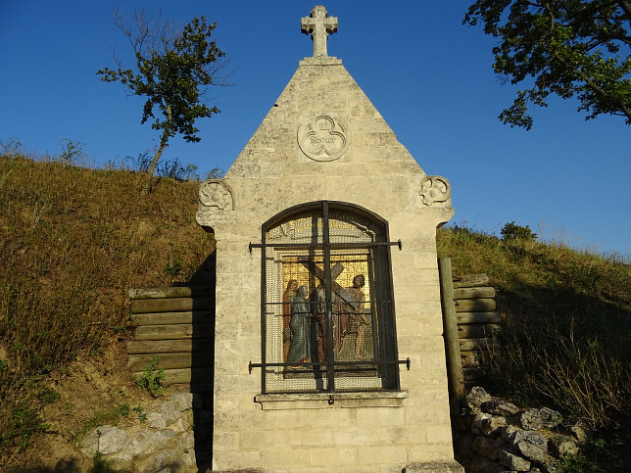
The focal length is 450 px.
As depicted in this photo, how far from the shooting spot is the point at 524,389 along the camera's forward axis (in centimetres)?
639

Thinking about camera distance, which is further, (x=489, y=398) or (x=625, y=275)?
(x=625, y=275)

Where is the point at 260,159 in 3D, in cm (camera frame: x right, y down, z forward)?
(-72, -101, 594)

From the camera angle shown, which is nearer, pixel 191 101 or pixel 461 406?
pixel 461 406

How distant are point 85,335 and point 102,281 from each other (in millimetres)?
1591

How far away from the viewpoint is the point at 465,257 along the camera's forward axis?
11.5 m

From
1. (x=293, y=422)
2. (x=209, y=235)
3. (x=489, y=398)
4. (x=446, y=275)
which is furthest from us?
(x=209, y=235)

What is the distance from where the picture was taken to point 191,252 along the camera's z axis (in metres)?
10.5

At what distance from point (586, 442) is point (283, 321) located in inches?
145

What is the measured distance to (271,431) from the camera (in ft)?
17.1

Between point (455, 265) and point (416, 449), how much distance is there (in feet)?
21.1

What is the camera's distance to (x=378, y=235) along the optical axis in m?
6.04

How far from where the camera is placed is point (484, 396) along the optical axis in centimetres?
645

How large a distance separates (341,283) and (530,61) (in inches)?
384

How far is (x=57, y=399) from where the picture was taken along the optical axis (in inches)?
225

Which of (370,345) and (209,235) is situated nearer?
(370,345)

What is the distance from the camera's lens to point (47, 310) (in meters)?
6.67

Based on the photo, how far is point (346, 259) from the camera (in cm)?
619

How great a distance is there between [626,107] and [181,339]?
36.1ft

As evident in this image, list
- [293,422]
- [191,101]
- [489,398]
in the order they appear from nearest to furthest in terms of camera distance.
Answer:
[293,422] < [489,398] < [191,101]

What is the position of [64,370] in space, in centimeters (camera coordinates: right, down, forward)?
(-346, 185, 624)

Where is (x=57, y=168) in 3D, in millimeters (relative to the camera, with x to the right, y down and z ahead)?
(-7485, -1960, 13156)

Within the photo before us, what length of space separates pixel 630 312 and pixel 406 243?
705cm
